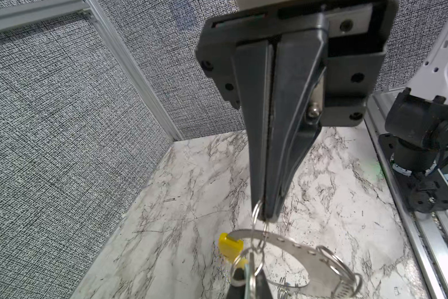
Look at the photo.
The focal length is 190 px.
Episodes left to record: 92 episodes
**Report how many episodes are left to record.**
There are 92 episodes left to record.

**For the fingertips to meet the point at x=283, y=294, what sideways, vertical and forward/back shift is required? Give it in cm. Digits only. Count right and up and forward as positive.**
+6.3, -22.9, +13.8

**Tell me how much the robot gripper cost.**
The photo can't show what the gripper cost, so I can't tell.

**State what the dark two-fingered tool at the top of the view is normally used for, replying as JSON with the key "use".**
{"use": "gripping and holding objects"}

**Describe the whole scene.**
A dark gripper points down over a white marble-patterned surface, with its fingers close together near some metal rings, a curved metal piece and a small yellow item. Grey textured panels with metal framing stand around the surface, and black mechanical parts are visible on the right.

